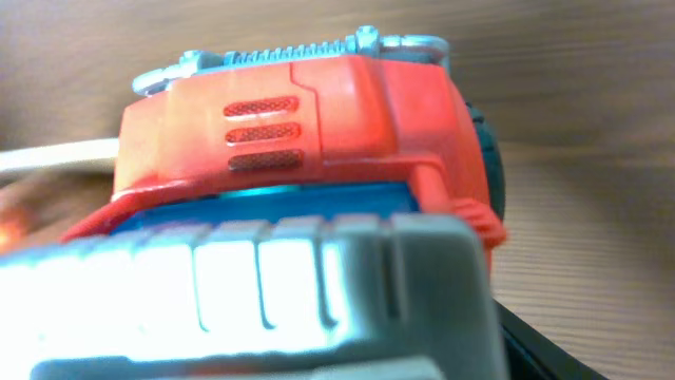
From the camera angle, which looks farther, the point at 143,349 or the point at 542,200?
the point at 542,200

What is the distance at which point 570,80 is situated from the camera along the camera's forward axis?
0.241m

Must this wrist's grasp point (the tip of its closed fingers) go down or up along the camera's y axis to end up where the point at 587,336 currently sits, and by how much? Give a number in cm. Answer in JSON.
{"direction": "down", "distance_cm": 6.2}

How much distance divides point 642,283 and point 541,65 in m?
0.160

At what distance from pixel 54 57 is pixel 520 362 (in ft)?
1.536

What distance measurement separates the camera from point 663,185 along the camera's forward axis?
22.2 cm

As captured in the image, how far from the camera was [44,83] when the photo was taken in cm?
35.2

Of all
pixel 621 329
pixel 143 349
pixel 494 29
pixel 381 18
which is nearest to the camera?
pixel 143 349

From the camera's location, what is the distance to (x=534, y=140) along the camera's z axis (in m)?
0.242

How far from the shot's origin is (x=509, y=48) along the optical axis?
25.3 centimetres

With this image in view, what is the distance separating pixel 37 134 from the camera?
1.138 feet

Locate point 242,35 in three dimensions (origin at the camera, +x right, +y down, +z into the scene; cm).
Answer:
(-8.3, -13.7, 30.5)

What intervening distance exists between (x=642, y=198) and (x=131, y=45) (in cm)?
44.2

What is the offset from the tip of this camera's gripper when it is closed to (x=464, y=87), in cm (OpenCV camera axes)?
(9.8, -11.1, 16.2)

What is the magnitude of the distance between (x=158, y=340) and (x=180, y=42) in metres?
0.332

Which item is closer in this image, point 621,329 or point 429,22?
point 621,329

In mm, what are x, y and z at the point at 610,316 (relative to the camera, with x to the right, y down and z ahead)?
(179, 83, 220)

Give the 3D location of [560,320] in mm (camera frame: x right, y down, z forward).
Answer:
(151, 88, 226)

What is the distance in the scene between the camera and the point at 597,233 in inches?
8.93

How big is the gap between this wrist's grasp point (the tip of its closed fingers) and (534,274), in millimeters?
196

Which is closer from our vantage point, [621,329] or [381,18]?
[621,329]

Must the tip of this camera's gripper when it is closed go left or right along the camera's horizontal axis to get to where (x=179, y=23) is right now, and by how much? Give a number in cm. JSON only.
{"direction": "left", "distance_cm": 14.6}

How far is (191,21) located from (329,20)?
0.135 metres

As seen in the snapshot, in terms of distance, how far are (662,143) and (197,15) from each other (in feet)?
1.252

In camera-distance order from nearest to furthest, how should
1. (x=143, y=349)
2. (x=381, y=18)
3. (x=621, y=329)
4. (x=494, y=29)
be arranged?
(x=143, y=349)
(x=621, y=329)
(x=494, y=29)
(x=381, y=18)

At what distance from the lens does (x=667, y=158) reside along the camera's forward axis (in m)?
0.223

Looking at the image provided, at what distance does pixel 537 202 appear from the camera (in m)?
0.237
